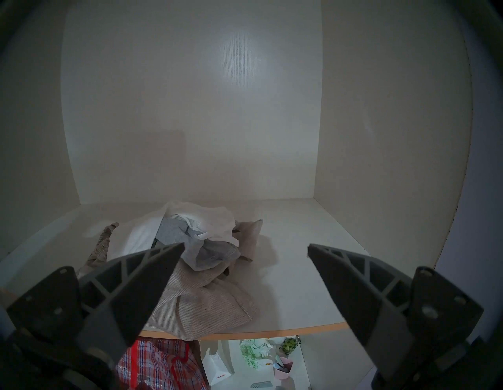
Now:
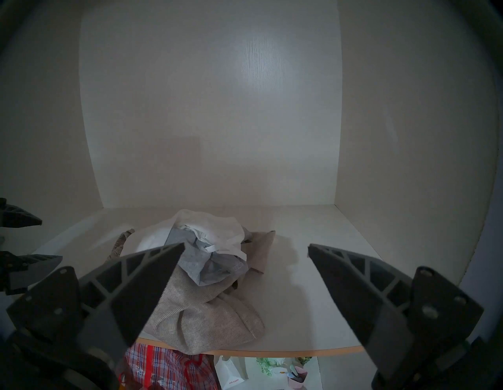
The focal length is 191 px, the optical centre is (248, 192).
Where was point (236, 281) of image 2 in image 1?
[227, 268]
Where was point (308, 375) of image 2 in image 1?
[294, 365]
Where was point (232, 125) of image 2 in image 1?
[216, 120]
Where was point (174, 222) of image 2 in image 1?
[164, 212]
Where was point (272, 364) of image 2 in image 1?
[257, 356]
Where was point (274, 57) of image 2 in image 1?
[259, 54]
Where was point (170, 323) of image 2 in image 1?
[168, 309]
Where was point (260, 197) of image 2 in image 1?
[243, 191]
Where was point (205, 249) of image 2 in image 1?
[198, 237]
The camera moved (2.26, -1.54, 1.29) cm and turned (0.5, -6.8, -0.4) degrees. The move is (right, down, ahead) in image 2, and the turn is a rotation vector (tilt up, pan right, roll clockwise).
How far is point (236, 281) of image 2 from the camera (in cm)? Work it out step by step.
Match in image 1: (227, 268)
Lens distortion: small
Without the rotation = (227, 268) rotated by (-0.5, 6.8, 0.4) degrees = (249, 269)
Disparity in x = 249 - 236 = 13 px
Pixels from centre = 249 - 248 = 1 px
Depth = (focal length * move right - pixels from centre * move ahead) / disparity = (191 * 2.26 - 1 * 1.29) / 13 = (431.66 - 1.29) / 13 = 430.37 / 13 = 33.1 cm
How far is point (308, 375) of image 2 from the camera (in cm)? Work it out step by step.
Match in image 1: (294, 365)
Lens distortion: too large to triangulate
Depth ~ 72.2 cm
